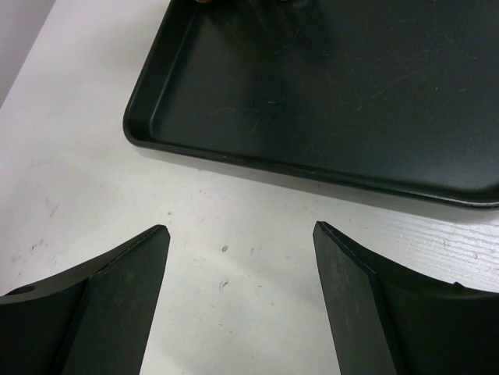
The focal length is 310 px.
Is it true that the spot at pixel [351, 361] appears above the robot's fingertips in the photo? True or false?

false

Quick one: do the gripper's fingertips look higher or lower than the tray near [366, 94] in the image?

lower

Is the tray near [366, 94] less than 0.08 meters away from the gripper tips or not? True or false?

false

